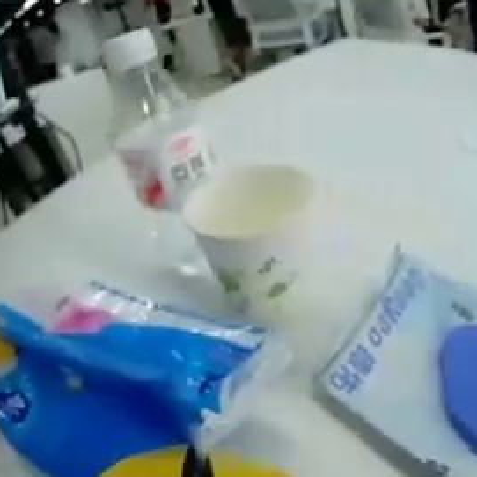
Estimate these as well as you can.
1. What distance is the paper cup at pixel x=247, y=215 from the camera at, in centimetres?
I'd estimate 18.6 centimetres.
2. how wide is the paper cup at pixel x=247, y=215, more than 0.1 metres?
no
